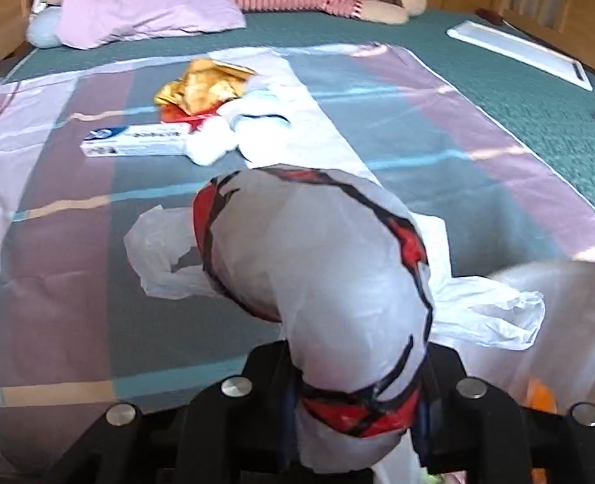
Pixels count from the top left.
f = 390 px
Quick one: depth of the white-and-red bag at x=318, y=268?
In camera coordinates, the white-and-red bag at x=318, y=268 has a depth of 8 cm.
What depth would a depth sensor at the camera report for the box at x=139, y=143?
Judging by eye, the box at x=139, y=143 is 41 cm from the camera.
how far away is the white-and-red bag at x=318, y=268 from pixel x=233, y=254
In the real scene, pixel x=233, y=254 and the white-and-red bag at x=318, y=268 are separated by 3 cm, point to point.
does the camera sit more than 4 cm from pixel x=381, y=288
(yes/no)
yes
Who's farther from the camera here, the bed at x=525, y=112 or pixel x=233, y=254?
Between the bed at x=525, y=112 and pixel x=233, y=254, the one lying at greater depth is the bed at x=525, y=112.
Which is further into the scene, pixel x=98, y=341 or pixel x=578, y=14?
Of pixel x=98, y=341 and pixel x=578, y=14, the one sitting further away is pixel x=578, y=14.
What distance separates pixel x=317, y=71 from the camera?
The camera's distance to pixel x=317, y=71 comes out to 65 cm.
